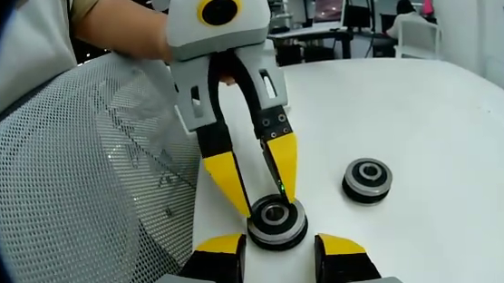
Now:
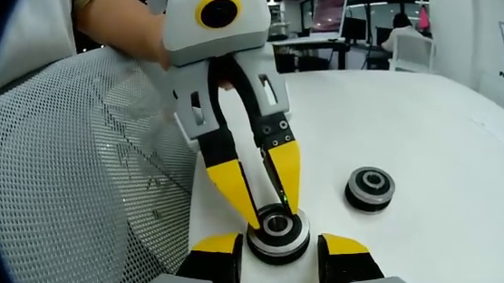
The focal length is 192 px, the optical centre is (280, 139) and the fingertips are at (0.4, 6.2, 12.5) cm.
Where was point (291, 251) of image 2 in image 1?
[288, 238]
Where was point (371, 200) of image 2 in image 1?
[367, 191]
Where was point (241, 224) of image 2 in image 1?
[237, 216]
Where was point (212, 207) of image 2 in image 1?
[213, 201]
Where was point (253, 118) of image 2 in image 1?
[253, 111]
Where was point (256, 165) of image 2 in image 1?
[256, 156]
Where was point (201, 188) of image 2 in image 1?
[203, 182]
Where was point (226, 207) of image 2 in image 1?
[221, 198]
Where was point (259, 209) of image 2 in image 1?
[258, 200]
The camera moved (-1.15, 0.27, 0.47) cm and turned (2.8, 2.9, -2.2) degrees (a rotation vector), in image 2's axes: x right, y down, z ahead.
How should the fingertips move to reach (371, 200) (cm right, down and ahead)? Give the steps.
Same point in image 1: (367, 191)
Lens distortion: too large to triangulate
Estimated depth ≈ 13.1 cm
Right of the camera ≈ 6.9 cm
Down from the camera ≈ 4.6 cm
Offset = (right, down, depth) - fingertips = (6.9, 4.6, 13.1) - (0.4, 6.2, 12.5) = (6.5, -1.6, 0.6) cm
Would the fingertips close on that exact spot? no
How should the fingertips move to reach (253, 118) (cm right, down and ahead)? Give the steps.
Same point in image 1: (253, 111)
Lens distortion: small
Corrected for the turn = (253, 111) rotated by (-2.8, -2.9, 2.2) degrees = (244, 119)
Disparity in x = 244 - 253 = -9 px, too small to triangulate
Estimated depth ≈ 13.1 cm
Right of the camera = (x - centre x) · depth / focal length = (253 - 280) · 13.1 / 192 = -1.8 cm
Down from the camera = (y - centre y) · depth / focal length = (118 - 139) · 13.1 / 192 = -1.4 cm
Offset = (right, down, depth) - fingertips = (-1.8, -1.4, 13.1) - (0.4, 6.2, 12.5) = (-2.2, -7.6, 0.6) cm
Would the fingertips close on that exact spot? no
